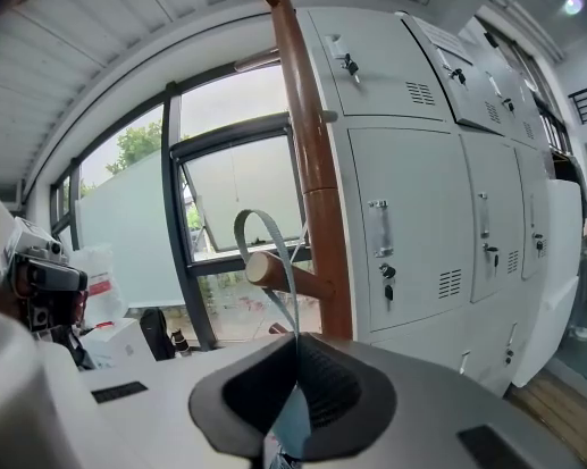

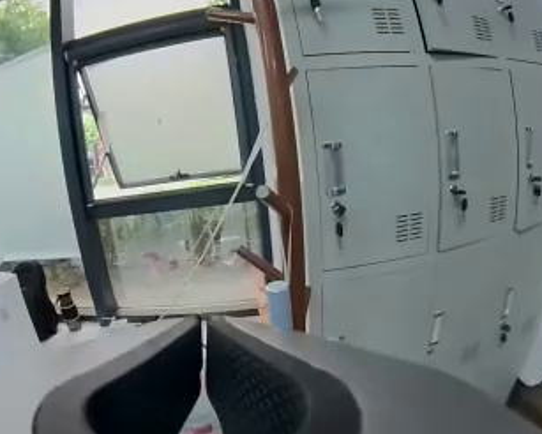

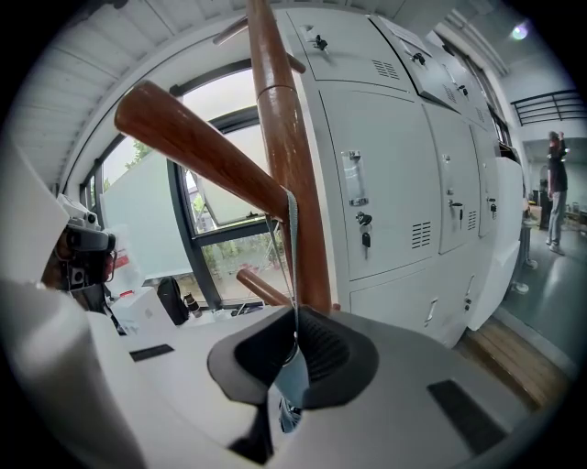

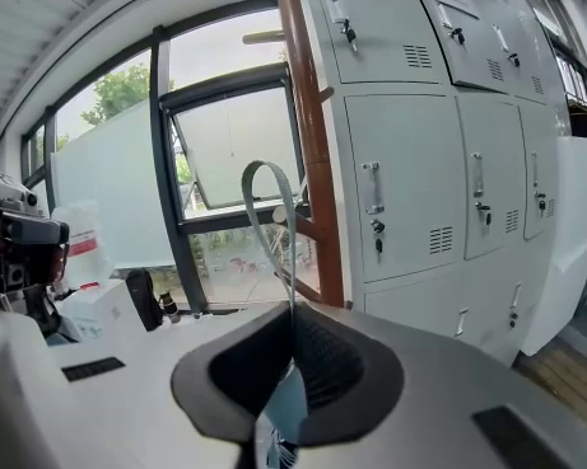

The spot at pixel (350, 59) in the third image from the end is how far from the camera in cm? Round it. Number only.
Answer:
51
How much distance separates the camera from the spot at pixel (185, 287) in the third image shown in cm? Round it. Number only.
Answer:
112
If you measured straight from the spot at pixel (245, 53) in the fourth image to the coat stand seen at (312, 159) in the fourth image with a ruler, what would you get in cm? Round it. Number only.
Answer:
136
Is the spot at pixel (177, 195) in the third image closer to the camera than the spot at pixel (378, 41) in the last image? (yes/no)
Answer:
no
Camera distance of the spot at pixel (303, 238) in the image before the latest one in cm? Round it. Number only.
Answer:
11
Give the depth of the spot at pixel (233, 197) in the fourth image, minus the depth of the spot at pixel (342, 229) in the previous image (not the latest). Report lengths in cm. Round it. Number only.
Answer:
113
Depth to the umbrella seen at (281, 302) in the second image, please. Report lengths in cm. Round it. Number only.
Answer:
39
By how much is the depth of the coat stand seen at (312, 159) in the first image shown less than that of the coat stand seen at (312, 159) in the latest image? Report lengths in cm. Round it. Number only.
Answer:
7
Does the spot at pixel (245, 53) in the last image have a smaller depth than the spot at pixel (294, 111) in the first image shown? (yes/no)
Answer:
no
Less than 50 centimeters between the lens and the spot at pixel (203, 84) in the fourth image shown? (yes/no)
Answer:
no
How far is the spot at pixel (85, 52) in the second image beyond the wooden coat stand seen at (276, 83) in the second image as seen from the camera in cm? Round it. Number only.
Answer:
61
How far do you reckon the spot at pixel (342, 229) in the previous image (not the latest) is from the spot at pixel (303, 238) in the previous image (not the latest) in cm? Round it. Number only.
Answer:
19
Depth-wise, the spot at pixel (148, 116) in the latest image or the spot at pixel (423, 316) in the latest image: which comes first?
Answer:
spot at pixel (423, 316) in the latest image
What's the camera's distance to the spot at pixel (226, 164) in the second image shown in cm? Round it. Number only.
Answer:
147
